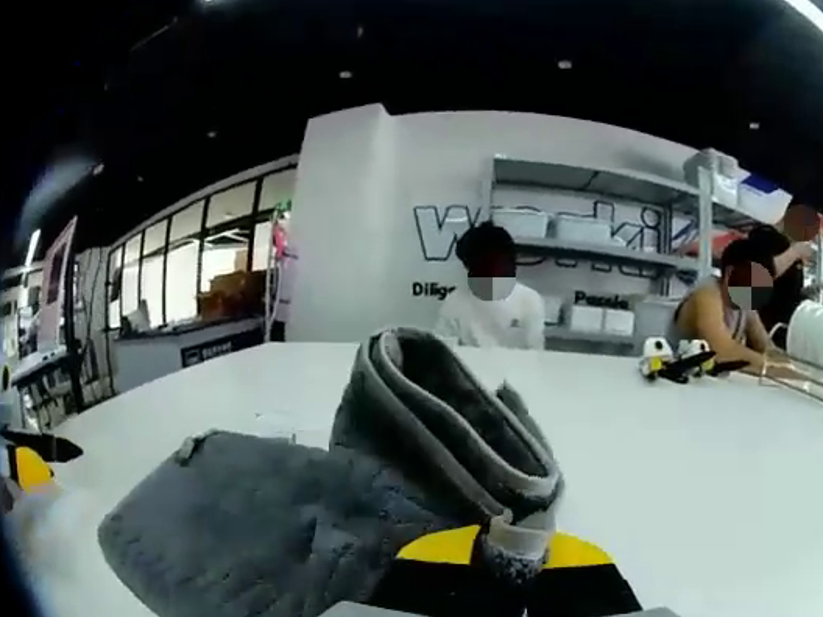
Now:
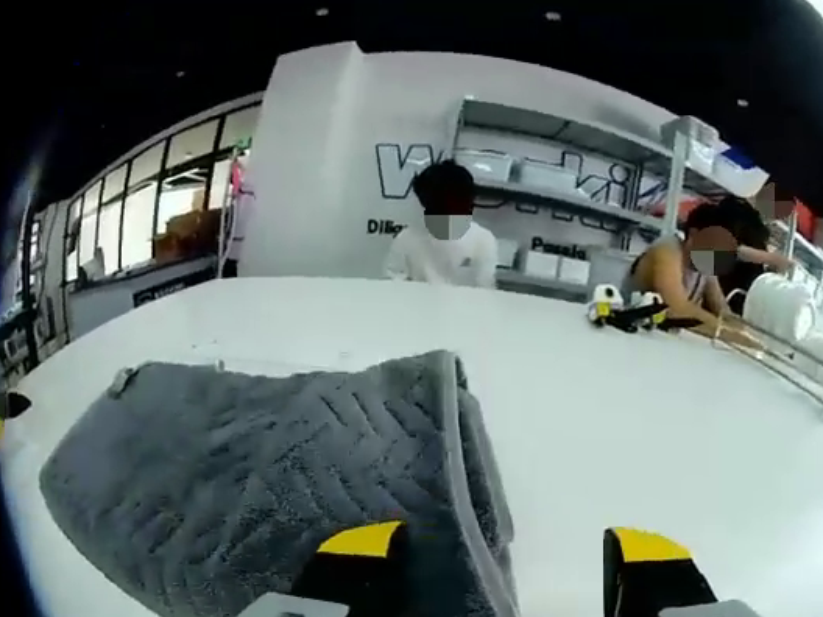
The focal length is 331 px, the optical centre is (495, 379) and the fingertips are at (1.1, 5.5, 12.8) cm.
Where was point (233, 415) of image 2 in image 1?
[316, 491]
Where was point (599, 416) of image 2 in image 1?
[662, 473]
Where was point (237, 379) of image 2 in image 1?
[314, 454]
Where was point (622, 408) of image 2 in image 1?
[683, 463]
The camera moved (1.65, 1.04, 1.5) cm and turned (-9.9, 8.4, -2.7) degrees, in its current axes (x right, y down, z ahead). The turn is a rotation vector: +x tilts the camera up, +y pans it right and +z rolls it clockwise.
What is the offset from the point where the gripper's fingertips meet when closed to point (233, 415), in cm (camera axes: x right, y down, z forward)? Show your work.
Match in image 1: (316, 491)
Lens distortion: too large to triangulate
Depth ≈ 16.7 cm
Right of the camera ≈ -17.4 cm
Down from the camera ≈ 2.4 cm
From the fingertips = (right, down, depth) - fingertips = (-17.4, 2.4, 16.7) - (1.1, 5.5, 12.8) = (-18.5, -3.1, 3.9) cm
Would closing now pinch that exact spot? no
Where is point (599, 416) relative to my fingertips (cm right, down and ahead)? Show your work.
Match in image 1: (662, 473)
Lens distortion: too large to triangulate
Depth ≈ 29.9 cm
Right of the camera ≈ 9.8 cm
Down from the camera ≈ 3.5 cm
From the fingertips = (right, down, depth) - fingertips = (9.8, 3.5, 29.9) - (1.1, 5.5, 12.8) = (8.7, -2.0, 17.1) cm
Would closing now pinch that exact spot? no
